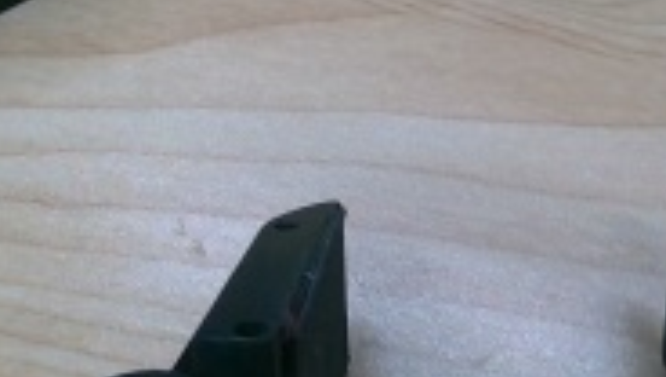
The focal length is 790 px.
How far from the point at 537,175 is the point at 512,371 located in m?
0.03

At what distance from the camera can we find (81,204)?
12.8 centimetres

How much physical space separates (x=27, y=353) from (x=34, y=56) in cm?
5.6

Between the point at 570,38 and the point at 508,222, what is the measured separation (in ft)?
0.13

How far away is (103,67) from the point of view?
0.14m

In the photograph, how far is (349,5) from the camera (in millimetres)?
145

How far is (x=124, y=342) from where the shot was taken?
11.4 centimetres

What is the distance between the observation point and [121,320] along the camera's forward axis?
116 millimetres

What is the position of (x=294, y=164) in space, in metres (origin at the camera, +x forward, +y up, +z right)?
(0.127, 0.004, -0.005)

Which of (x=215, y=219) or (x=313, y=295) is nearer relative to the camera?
(x=313, y=295)

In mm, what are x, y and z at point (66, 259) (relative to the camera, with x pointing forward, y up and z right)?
(123, -11, -39)

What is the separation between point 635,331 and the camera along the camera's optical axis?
105 millimetres

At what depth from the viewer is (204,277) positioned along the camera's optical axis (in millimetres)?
118

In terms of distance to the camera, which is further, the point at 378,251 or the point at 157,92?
the point at 157,92

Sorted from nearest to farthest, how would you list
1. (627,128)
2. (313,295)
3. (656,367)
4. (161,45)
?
(313,295), (656,367), (627,128), (161,45)

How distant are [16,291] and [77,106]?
1.34 inches

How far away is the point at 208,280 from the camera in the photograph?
0.386ft

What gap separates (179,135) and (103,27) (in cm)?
3.0

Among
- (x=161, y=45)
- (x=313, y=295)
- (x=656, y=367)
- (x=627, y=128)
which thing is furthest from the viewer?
(x=161, y=45)

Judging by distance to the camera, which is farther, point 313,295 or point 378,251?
point 378,251

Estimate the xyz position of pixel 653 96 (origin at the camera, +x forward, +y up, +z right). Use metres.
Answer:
(0.126, 0.015, 0.053)

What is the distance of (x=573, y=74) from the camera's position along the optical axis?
13.0cm

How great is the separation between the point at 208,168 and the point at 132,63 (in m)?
0.03
